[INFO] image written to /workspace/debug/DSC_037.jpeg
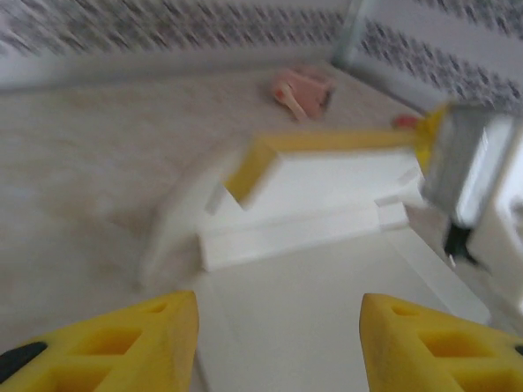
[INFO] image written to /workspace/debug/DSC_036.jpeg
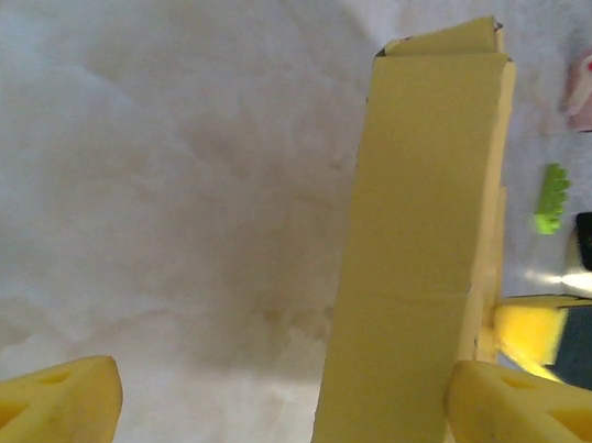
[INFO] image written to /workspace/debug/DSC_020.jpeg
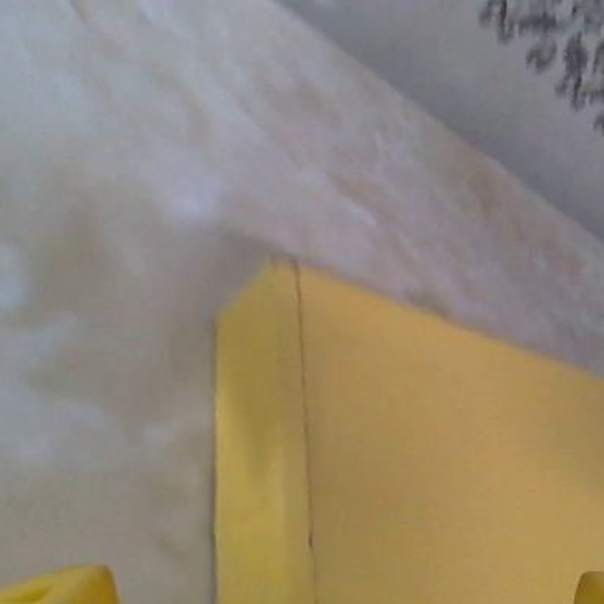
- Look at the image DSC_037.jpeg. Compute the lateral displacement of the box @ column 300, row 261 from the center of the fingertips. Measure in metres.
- Right: 0.019m
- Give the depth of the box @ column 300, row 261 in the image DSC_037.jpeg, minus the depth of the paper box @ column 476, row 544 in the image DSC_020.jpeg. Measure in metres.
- 0.160m
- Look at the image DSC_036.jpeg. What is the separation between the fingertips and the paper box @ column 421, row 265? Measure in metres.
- Approximately 0.041m
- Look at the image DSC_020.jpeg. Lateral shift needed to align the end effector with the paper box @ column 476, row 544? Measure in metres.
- Right: 0.032m
